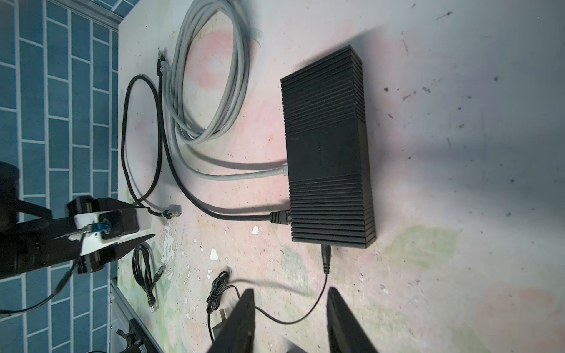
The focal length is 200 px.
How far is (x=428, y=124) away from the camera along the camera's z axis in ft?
0.46

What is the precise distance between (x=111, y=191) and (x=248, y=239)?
618mm

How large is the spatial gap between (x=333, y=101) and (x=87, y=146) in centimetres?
72.8

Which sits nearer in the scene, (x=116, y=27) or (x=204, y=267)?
(x=204, y=267)

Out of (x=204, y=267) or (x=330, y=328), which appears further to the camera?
(x=204, y=267)

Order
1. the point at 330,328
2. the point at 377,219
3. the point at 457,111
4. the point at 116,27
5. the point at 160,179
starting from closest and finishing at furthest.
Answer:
the point at 330,328
the point at 457,111
the point at 377,219
the point at 160,179
the point at 116,27

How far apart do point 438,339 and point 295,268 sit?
122 millimetres

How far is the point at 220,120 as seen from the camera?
258 mm

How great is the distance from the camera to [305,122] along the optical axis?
6.69 inches

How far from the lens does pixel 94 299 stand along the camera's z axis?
1.994 ft

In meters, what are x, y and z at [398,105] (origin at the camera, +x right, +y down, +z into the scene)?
(0.085, -0.056, 0.151)

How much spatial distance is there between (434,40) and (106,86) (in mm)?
790

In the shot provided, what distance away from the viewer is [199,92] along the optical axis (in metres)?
0.31

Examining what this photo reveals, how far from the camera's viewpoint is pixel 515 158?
0.12 meters

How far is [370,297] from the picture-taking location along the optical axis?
0.17 m

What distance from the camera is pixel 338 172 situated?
15.3 centimetres

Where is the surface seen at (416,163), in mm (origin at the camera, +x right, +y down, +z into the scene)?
(94, -14, 145)
